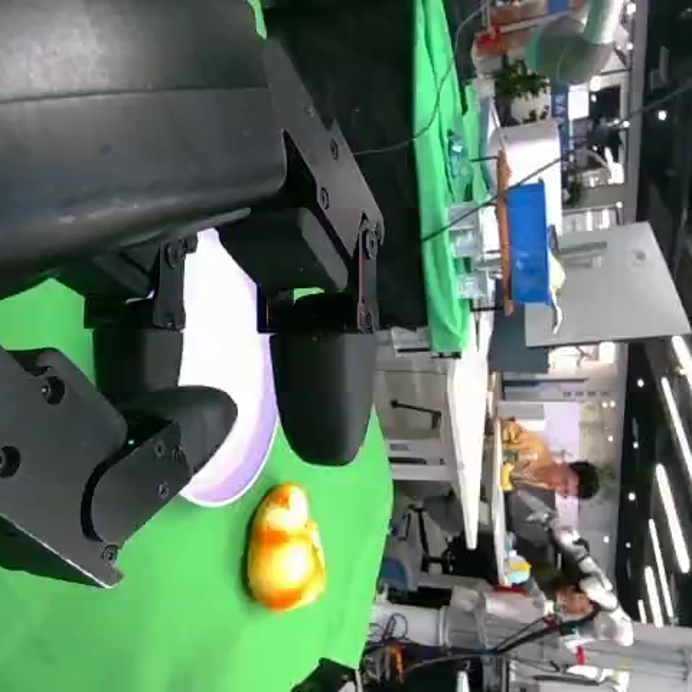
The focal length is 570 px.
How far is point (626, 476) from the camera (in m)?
4.886
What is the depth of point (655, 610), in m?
4.614
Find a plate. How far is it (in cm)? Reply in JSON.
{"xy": [229, 378], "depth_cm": 44.5}
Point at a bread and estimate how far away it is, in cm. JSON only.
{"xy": [286, 545], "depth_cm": 45.6}
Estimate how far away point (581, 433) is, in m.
5.006
